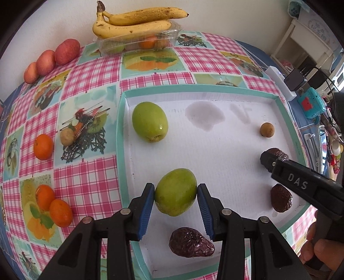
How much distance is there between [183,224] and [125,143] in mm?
114

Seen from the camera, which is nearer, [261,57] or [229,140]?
[229,140]

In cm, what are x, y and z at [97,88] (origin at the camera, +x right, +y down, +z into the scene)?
(-12.6, -10.3, 17.3)

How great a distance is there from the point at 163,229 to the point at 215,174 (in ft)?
0.293

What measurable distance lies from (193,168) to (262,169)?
109 millimetres

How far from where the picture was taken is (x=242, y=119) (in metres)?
0.188

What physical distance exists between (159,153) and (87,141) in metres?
0.101

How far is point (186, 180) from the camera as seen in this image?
0.112 meters

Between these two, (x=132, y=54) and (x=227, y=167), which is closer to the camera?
(x=227, y=167)

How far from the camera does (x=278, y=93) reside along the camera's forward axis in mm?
230

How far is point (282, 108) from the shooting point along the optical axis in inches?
7.39

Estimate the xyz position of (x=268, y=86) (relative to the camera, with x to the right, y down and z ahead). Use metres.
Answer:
(0.230, -0.159, 0.230)

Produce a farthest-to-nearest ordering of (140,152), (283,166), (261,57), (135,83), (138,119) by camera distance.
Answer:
(261,57) → (135,83) → (140,152) → (138,119) → (283,166)

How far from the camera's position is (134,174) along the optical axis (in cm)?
14.5

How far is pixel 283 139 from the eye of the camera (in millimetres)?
191

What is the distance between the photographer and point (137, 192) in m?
0.139

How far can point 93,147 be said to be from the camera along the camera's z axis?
0.490 ft

